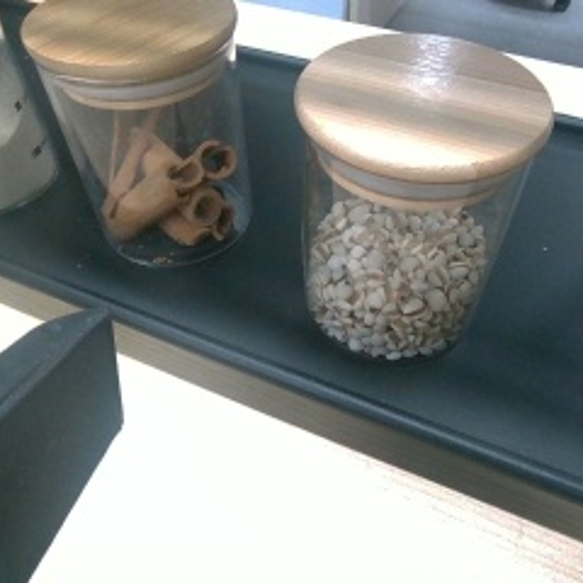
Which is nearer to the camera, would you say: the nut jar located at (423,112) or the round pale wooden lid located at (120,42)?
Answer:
nut jar
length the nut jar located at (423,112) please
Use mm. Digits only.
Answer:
98
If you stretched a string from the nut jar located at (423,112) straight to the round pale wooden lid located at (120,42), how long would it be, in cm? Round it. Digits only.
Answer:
9
